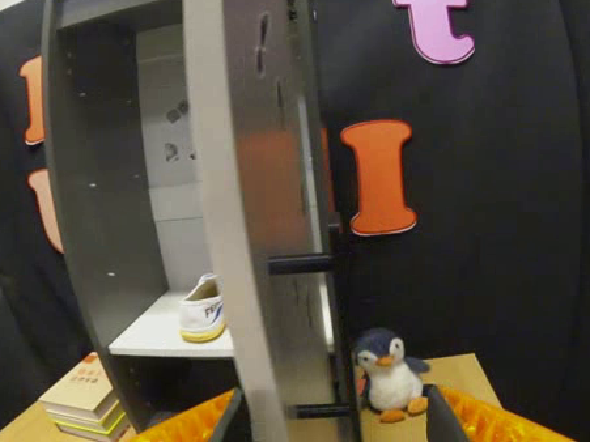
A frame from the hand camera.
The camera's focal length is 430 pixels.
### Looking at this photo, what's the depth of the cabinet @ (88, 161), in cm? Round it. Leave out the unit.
61

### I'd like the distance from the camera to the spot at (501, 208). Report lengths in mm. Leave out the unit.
904

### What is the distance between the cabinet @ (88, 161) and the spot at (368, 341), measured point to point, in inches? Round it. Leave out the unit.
23

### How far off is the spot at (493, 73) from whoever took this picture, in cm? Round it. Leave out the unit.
85

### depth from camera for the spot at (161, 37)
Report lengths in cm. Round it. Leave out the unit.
75

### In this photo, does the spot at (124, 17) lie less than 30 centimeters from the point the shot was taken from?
No.

